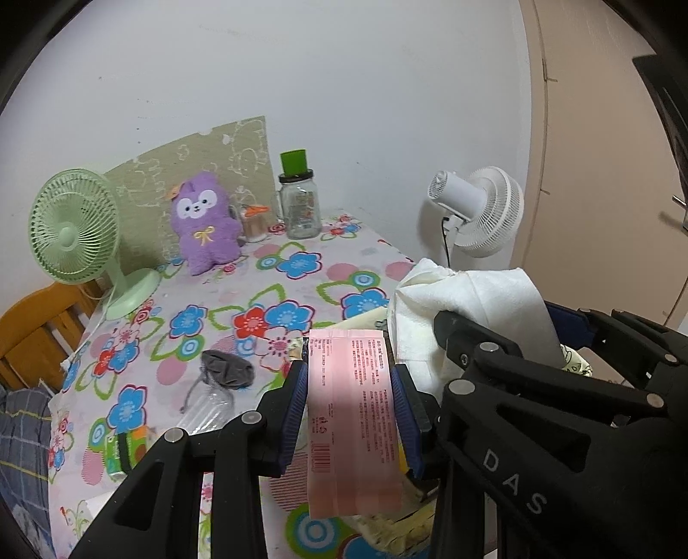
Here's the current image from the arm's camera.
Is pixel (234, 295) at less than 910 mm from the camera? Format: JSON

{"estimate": true}

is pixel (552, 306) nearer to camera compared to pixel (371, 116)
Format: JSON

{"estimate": true}

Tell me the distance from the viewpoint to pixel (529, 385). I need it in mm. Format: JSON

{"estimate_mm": 60}

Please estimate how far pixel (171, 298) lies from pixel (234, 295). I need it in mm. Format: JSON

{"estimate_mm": 149}

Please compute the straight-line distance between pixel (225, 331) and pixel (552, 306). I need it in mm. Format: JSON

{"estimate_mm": 373}

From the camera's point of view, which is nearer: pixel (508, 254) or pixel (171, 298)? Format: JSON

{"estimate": "pixel (171, 298)"}

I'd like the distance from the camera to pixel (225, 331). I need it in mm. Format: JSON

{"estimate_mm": 349}

